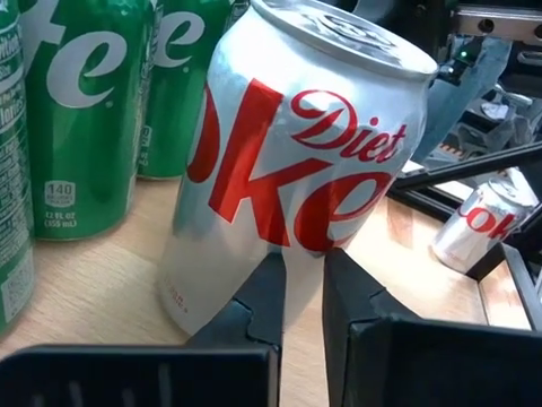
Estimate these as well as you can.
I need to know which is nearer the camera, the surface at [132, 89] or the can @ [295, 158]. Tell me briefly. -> Looks like the can @ [295, 158].
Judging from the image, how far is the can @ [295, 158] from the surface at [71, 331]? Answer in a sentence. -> It comes to 10.7 cm.
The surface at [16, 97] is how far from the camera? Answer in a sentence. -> The surface at [16, 97] sits about 8.7 cm away.
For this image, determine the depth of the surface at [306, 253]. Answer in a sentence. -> The surface at [306, 253] sits about 11.2 cm away.
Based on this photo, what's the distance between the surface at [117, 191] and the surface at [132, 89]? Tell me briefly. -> Roughly 5.0 cm.
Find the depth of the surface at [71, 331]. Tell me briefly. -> Roughly 13.2 cm from the viewpoint.
